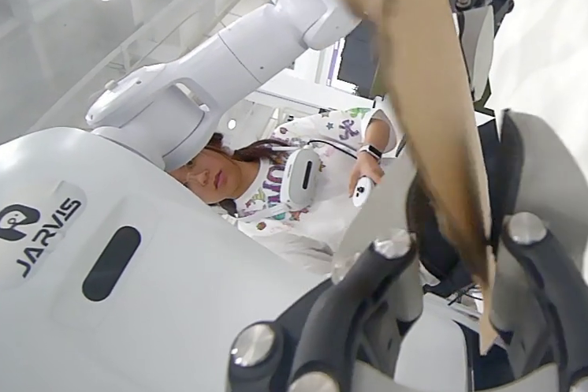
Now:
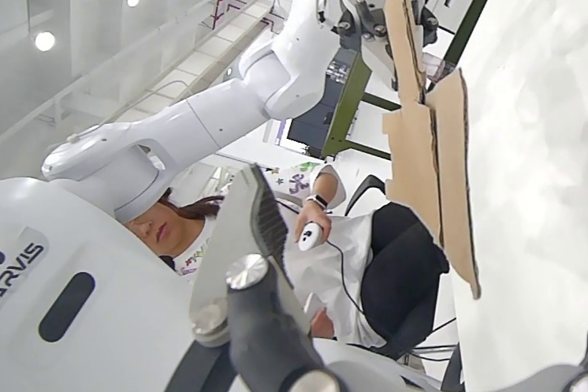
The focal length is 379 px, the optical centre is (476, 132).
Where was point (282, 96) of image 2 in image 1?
[321, 28]
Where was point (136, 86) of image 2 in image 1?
[195, 32]
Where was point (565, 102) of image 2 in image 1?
out of view
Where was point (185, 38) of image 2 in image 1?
out of view
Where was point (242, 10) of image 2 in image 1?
out of view
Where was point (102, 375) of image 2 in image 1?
[153, 334]
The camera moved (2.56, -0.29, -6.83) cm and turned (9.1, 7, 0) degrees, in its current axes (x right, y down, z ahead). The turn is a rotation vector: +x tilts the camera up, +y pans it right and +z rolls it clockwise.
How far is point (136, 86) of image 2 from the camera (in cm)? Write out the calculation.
Match in image 1: (195, 32)
Lens distortion: too large to triangulate
Estimated depth ≈ 499.5 cm
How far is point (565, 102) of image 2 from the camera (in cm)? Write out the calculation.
Match in image 1: out of view, so can't triangulate
Estimated depth ≈ 39.6 cm
